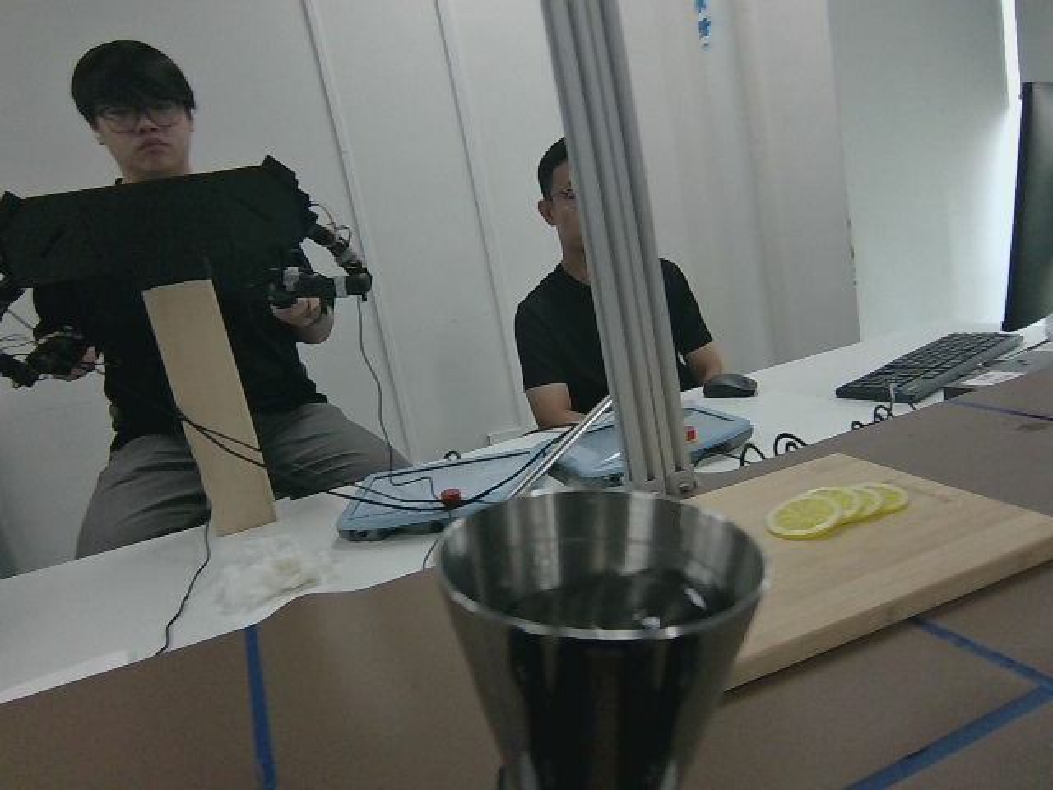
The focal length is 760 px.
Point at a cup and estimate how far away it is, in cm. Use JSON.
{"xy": [601, 608], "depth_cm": 14.4}
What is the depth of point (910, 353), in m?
1.488
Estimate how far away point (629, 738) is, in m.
0.111
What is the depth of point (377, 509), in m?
1.093
